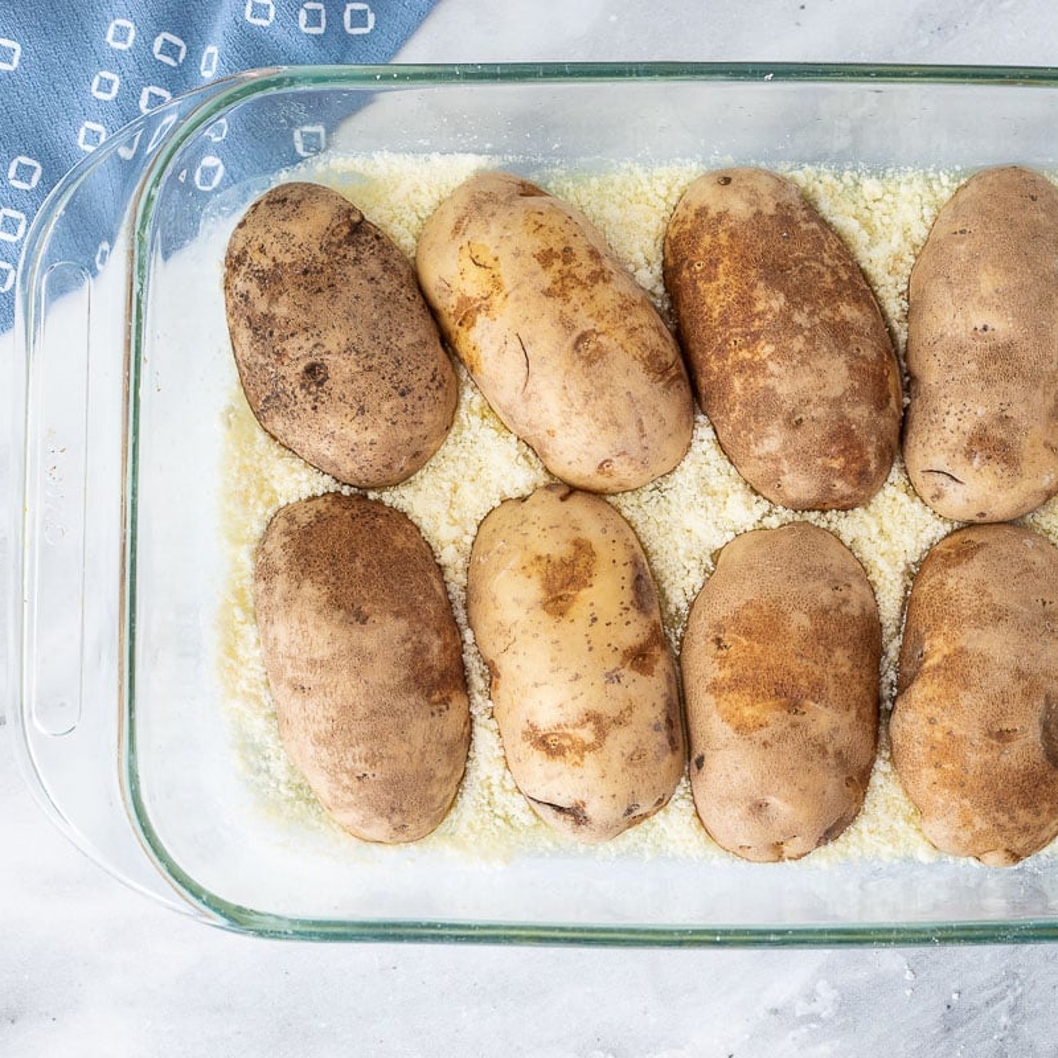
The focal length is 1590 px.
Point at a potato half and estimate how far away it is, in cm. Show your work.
Position in the image: (997, 349)
Opposite edges: (981, 521), (1013, 165)
Apparent size = √((1013 − 981)² + (521 − 165)²) = 357 px
Actual size ≈ 8.8 cm
Distance = focal length × actual size ÷ apparent size = 1590 × 8.8 ÷ 357 = 39.2 cm
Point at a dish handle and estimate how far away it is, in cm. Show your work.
Position in the image: (81, 501)
Opposite edges: (74, 844), (106, 140)
Apparent size = √((106 − 74)² + (844 − 140)²) = 705 px
Actual size ≈ 18.9 cm
Distance = focal length × actual size ÷ apparent size = 1590 × 18.9 ÷ 705 = 42.6 cm
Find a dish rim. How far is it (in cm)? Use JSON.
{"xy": [743, 938], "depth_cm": 40.4}
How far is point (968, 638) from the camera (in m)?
0.389
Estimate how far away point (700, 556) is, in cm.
41.0
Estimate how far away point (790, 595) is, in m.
0.389
